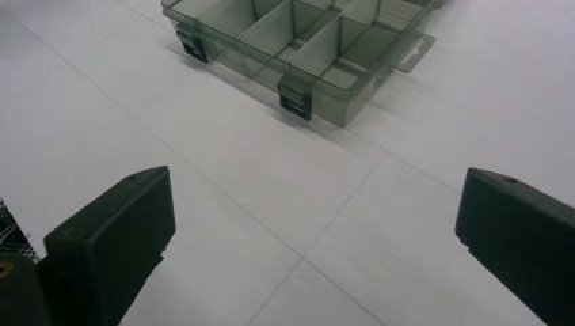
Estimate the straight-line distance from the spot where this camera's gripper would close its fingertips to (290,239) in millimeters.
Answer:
81

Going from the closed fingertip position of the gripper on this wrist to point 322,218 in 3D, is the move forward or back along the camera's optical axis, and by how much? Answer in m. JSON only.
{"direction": "forward", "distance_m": 0.074}

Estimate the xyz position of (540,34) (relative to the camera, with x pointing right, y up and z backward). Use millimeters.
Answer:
(215, 109, -249)

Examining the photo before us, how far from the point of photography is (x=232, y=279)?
0.17 m

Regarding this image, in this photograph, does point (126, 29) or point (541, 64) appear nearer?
point (541, 64)

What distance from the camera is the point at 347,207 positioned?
18.8 cm

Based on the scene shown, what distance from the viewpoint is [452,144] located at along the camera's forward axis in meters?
0.20

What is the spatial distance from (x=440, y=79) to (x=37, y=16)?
1.452ft

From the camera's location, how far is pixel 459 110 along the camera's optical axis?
0.713 ft

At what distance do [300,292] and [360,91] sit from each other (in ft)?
0.41

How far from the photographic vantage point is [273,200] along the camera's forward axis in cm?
19.6

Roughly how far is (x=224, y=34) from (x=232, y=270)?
169 millimetres

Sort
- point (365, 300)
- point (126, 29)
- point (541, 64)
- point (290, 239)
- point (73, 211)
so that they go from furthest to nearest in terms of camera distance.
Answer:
point (126, 29), point (541, 64), point (73, 211), point (290, 239), point (365, 300)

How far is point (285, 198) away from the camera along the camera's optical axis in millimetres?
196

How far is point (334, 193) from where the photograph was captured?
0.19 meters

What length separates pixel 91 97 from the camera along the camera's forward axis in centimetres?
26.6

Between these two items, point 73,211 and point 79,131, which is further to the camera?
point 79,131

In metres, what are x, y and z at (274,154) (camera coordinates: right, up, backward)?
(-0.009, 0.006, -0.215)

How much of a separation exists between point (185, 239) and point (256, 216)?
0.05 meters

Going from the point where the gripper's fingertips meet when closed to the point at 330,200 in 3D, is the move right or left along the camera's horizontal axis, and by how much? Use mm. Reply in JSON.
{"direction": "right", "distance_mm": 19}

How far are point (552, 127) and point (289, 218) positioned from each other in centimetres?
19.2

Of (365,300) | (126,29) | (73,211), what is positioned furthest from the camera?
(126,29)

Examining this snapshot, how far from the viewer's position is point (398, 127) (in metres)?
0.21

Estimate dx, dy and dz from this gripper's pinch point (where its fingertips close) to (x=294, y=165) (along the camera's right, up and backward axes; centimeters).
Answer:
(-0.3, 0.5, -9.6)

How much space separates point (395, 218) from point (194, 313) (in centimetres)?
13.0

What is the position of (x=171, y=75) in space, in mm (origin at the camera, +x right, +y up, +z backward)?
(-106, 80, -270)

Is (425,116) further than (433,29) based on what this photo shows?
No
